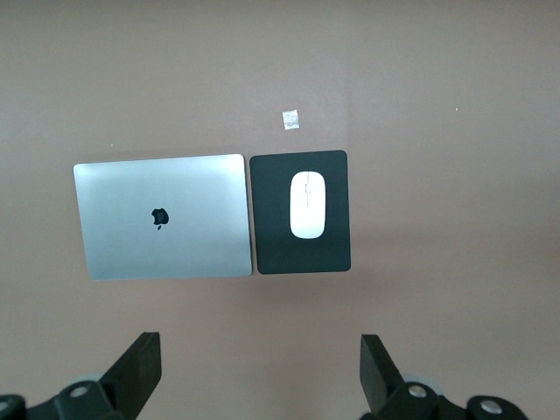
I need to move sideways to line up with the small pale scrap, and the move is 2.3cm right.
I need to move sideways to line up with the white mouse, and the move is 5.2cm right.
The forward distance from the fingertips along the gripper's pointing direction to the small pale scrap is 40.8cm.
